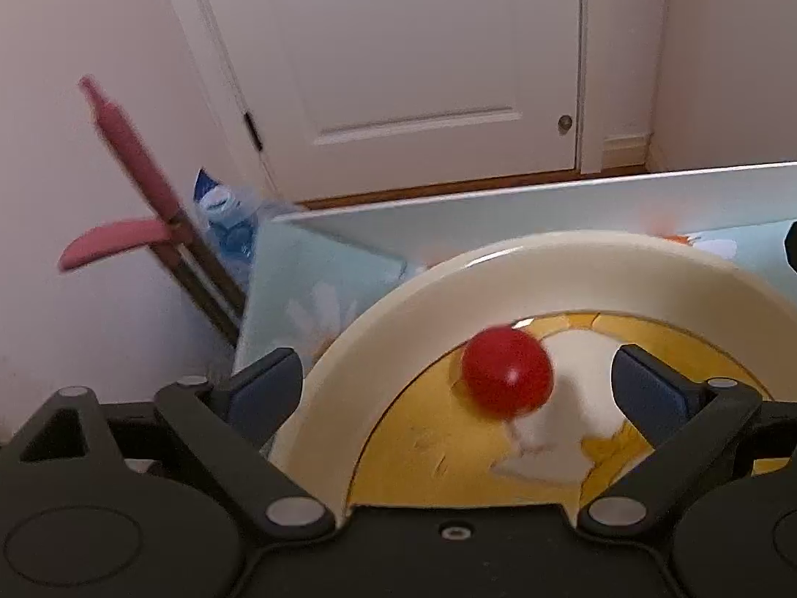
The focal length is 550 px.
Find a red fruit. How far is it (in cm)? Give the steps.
Location: (506, 372)
Endpoints: (468, 390), (545, 351)
Size in the image = sqrt((545 - 468)^2 + (390 - 351)^2) = 86 px
Physical size: about 3.0 cm
Depth = focal length * physical size / size in the image = 550 * 3.0 / 86 = 19.2 cm
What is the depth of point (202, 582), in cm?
4.5
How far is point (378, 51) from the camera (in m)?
1.107
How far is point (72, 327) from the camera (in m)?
0.608
